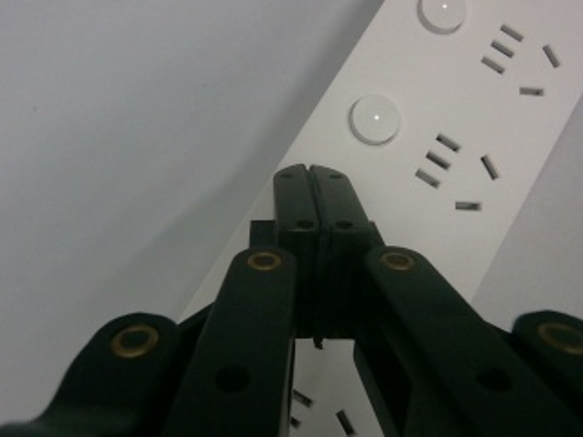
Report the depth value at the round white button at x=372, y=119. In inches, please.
4.7 inches
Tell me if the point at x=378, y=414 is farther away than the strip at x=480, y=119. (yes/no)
no
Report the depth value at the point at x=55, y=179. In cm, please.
13.8 centimetres
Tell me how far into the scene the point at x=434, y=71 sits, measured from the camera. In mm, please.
123 millimetres
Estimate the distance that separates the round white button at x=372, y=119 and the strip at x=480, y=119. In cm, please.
3.4 centimetres
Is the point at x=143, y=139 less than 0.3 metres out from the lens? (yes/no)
yes
